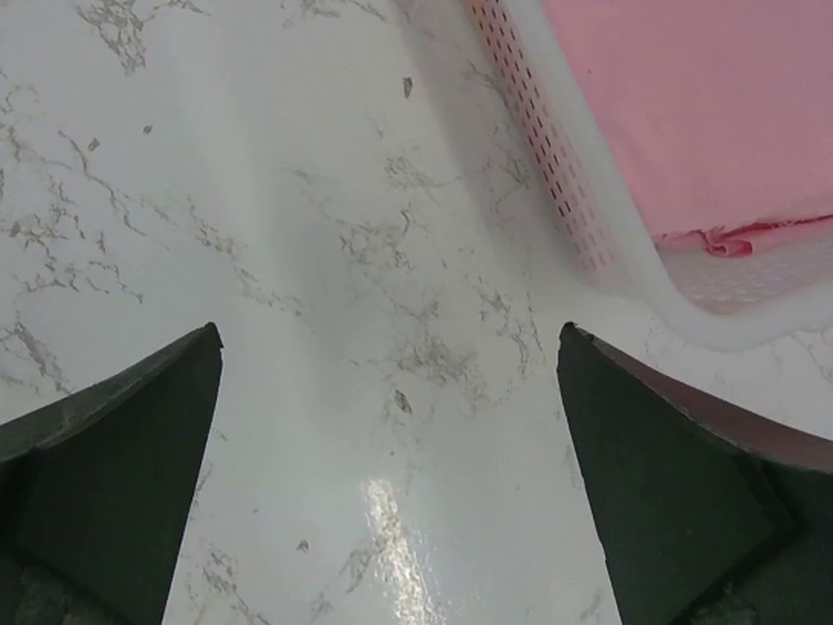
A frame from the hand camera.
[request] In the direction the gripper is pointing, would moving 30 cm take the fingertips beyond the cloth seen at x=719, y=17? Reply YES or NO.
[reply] YES.
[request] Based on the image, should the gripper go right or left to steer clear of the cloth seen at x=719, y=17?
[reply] Left.
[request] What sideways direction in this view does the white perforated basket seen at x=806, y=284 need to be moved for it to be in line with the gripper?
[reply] Left.
